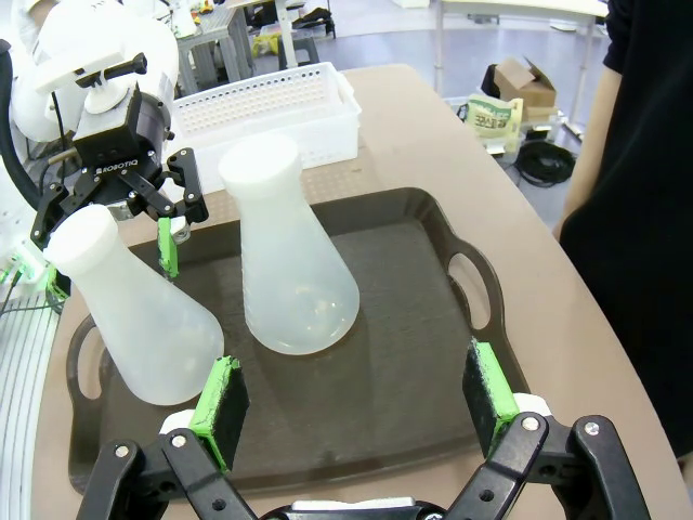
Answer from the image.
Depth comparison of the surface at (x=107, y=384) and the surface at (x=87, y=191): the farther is the surface at (x=107, y=384).
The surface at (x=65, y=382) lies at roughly 33.5 cm from the camera.
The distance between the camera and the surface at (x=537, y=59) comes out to 310.1 cm.
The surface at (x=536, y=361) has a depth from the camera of 30.9 cm.
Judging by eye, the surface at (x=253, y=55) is 328.9 cm from the camera.
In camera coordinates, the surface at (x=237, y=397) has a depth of 12.5 cm.
